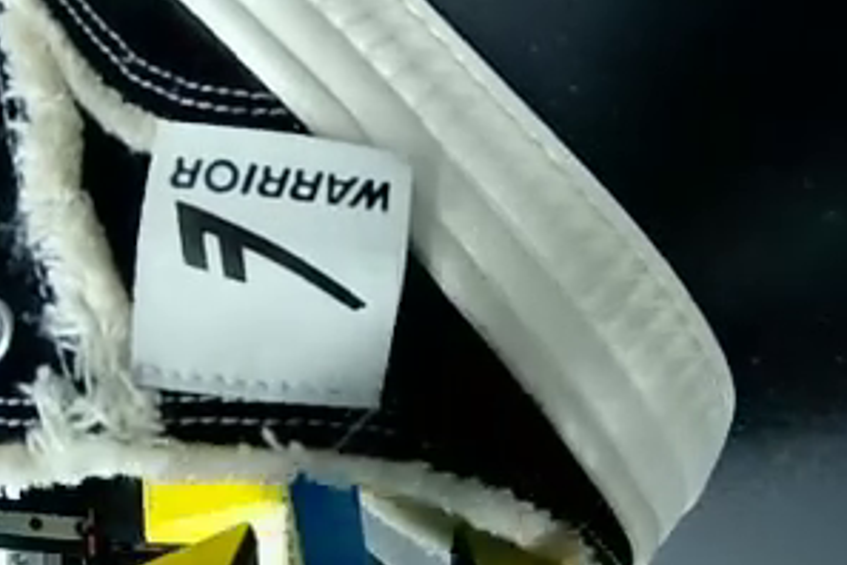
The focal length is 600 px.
**Does the white label at (269, 269) stretch wider than 0.017 m?
a: Yes
b: No**
a: Yes

**How far away does the white label at (269, 269) sit from the point where this was shot?
a: 0.127 m
b: 0.216 m
c: 0.074 m
d: 0.367 m**
c: 0.074 m

